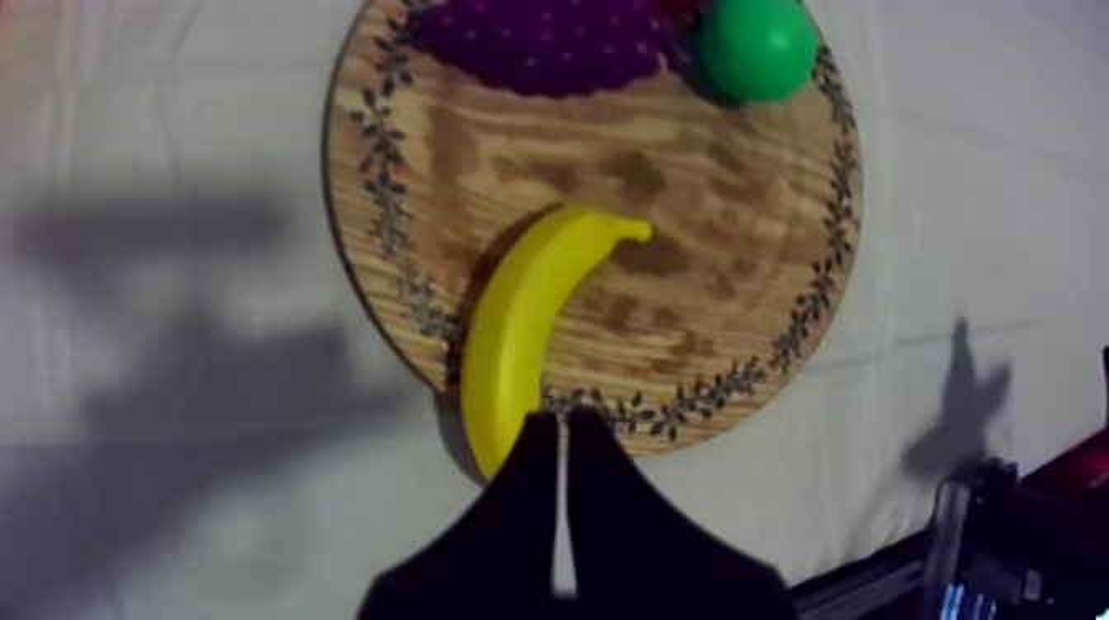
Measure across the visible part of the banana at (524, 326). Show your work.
Physical size ≈ 12.1 cm
Edge pixels: (463, 420), (601, 210)
Size in the image = √((601 − 463)² + (420 − 210)²) = 251 px
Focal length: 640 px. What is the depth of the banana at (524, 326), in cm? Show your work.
Depth = focal length × physical size / size in the image = 640 × 12.1 / 251 = 30.9 cm
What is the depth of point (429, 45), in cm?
29.2
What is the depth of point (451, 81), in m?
0.304
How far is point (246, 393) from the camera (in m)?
0.279
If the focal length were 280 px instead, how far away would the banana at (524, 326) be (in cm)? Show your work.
Depth = focal length × physical size / size in the image = 280 × 12.1 / 251 = 13.5 cm
